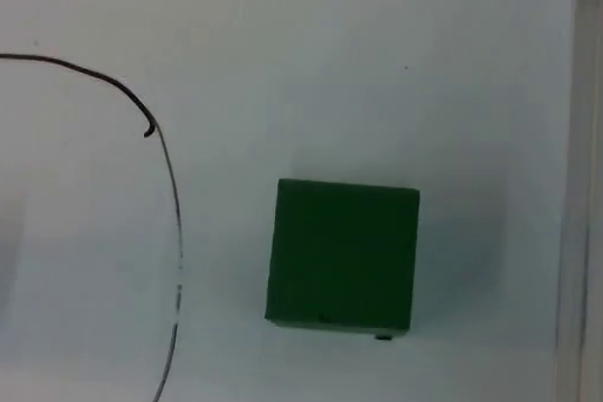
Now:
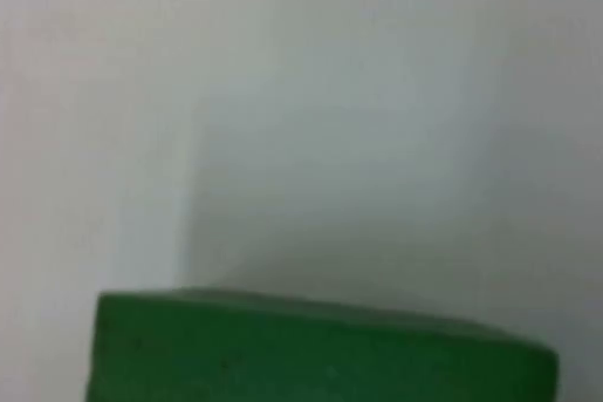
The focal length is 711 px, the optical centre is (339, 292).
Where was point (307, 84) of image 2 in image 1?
[338, 118]
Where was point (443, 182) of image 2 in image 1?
[400, 158]
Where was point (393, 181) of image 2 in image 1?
[378, 158]
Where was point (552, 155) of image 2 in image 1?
[448, 144]
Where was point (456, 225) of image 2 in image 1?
[406, 176]
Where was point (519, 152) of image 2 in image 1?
[433, 143]
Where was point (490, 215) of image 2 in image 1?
[421, 171]
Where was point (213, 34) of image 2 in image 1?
[296, 99]
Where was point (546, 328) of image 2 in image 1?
[449, 220]
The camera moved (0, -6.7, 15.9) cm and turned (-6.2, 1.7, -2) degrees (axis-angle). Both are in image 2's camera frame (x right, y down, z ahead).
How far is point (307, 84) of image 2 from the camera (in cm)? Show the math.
In image 1: (338, 118)
Lens distortion: small
With the camera's turn undone = (338, 118) rotated by (6.2, -1.7, 2) degrees = (324, 34)
Disparity in y = 34 - 84 = -50 px
Pixels from centre = 34 - 292 = -258 px
Depth = (focal length · move down - pixels from centre · move ahead) / disparity = (711 · (-6.7) - (-258) · 15.9) / (-50) = (-4763.7 - (-4102.2)) / (-50) = -661.5 / (-50) = 13.2 cm
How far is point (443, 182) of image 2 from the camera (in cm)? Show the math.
In image 1: (400, 158)
Lens distortion: small
With the camera's turn undone = (400, 158) rotated by (6.2, -1.7, 2) degrees = (386, 79)
Disparity in y = 79 - 182 = -103 px
Pixels from centre = 79 - 292 = -213 px
Depth = (focal length · move down - pixels from centre · move ahead) / disparity = (711 · (-6.7) - (-213) · 15.9) / (-103) = (-4763.7 - (-3386.7)) / (-103) = -1377 / (-103) = 13.4 cm
